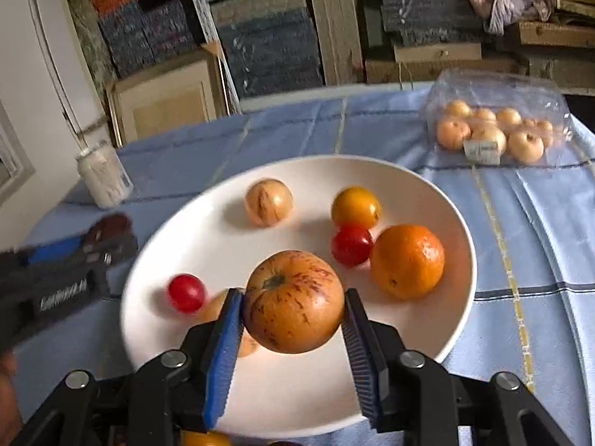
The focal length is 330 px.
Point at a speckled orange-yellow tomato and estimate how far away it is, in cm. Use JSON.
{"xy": [294, 301], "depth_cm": 10.9}
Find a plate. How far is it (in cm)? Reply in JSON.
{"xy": [450, 319], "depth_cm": 15.7}
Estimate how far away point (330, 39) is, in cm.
113.1
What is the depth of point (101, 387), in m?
0.067
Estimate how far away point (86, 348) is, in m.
0.235
